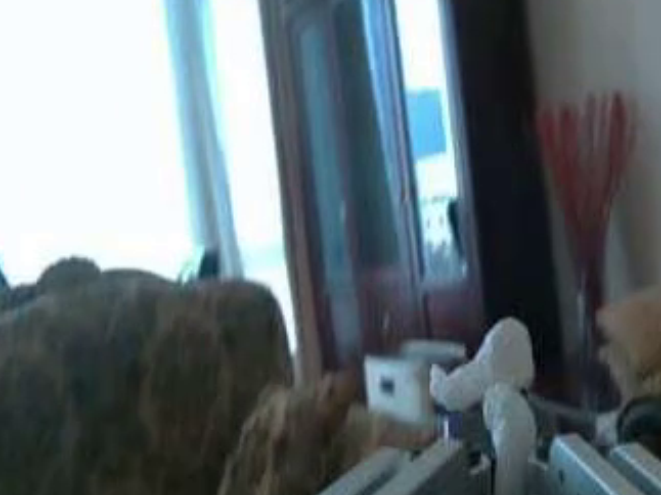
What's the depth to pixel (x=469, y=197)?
Estimated at 261.5 cm.
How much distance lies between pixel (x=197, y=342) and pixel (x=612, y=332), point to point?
120.6 cm or so.
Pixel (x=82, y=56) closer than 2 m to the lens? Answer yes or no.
no
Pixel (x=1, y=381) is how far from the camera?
165.6 cm, roughly.
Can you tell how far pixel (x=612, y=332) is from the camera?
Close to 193.8 cm.
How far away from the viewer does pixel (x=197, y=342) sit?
Pixel (x=197, y=342) sits about 184.8 cm away.
